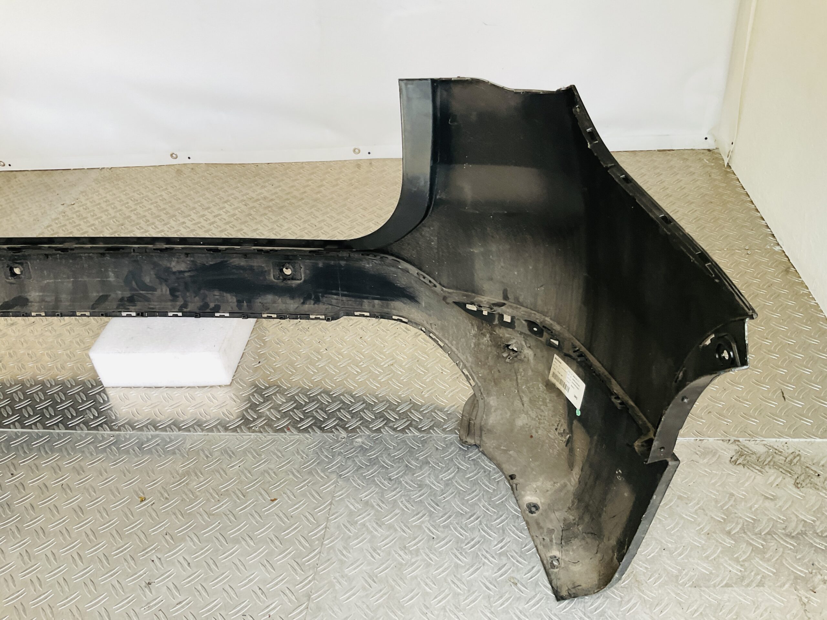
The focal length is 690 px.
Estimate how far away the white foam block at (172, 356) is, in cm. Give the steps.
Endpoints: (89, 351), (243, 351)
True span ≈ 31.0 cm
Span in pixels = 243 - 89 = 154 px
Distance from the camera = focal length · true span / span in pixels = 690 · 31.0 / 154 = 138.9 cm
